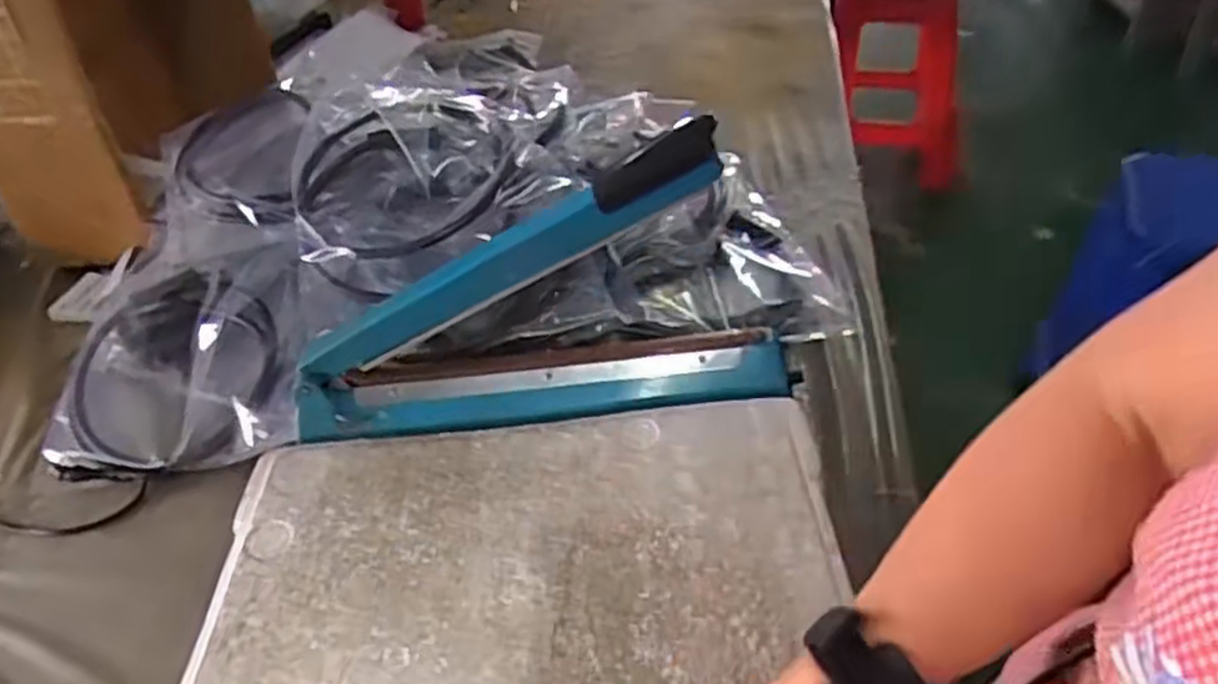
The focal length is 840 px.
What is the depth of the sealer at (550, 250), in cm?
60.7
